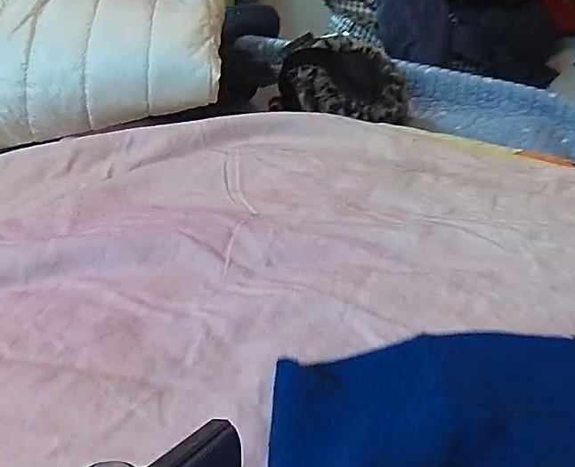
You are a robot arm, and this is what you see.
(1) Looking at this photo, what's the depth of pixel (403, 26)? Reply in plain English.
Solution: The camera depth at pixel (403, 26) is 155.2 cm.
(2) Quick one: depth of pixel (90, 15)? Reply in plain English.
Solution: In camera coordinates, pixel (90, 15) has a depth of 61.8 cm.
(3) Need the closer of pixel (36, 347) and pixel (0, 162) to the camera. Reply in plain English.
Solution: In the comparison between pixel (36, 347) and pixel (0, 162), the closer to the camera is pixel (36, 347).
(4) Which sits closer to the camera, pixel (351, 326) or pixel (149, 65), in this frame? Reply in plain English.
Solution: When pixel (351, 326) and pixel (149, 65) are compared by distance to the camera, the closer is pixel (351, 326).
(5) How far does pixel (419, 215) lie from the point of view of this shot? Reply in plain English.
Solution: The z-distance from the camera to pixel (419, 215) is 49.1 cm.
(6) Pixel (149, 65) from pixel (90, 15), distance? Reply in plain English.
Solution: Taking depth into account, pixel (149, 65) and pixel (90, 15) are 9.1 cm apart.
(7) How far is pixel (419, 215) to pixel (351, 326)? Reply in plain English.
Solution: A string stretched from pixel (419, 215) to pixel (351, 326) would measure 16.1 cm.
